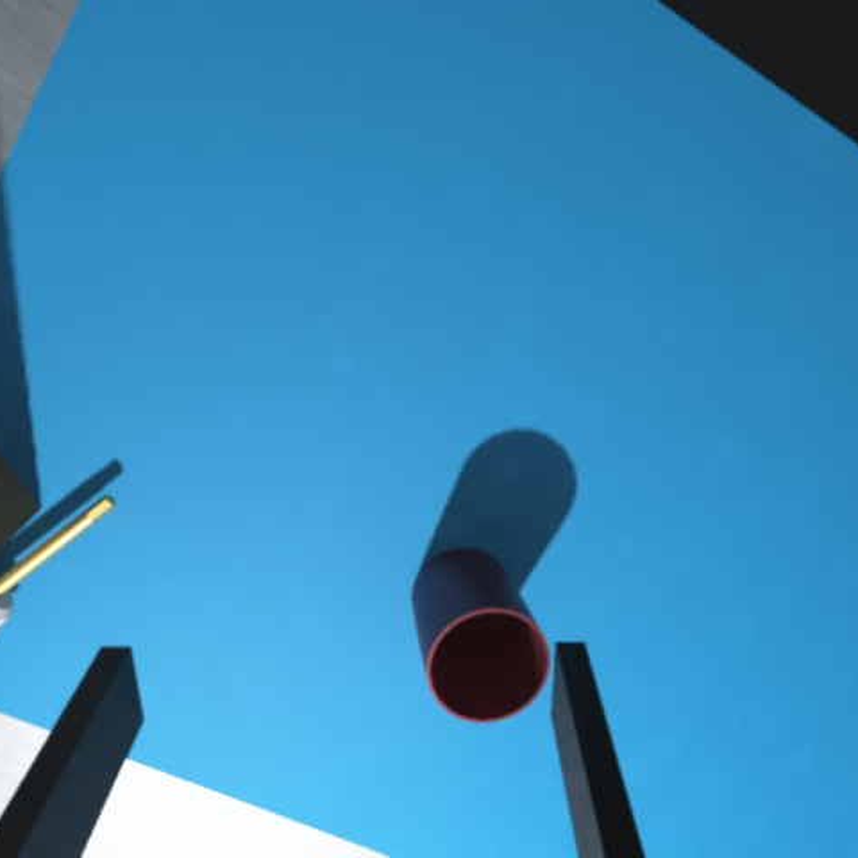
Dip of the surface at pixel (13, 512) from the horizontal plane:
90°
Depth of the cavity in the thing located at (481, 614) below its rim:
5.6 centimetres
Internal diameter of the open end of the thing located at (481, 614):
4.4 centimetres
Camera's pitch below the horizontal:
75°
